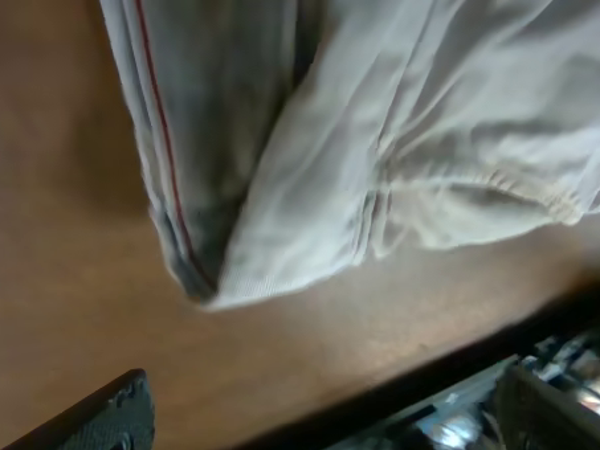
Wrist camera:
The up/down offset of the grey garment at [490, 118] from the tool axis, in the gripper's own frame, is 46 millimetres up.
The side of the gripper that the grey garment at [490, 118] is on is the right.
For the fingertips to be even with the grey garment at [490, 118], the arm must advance 70 millimetres.
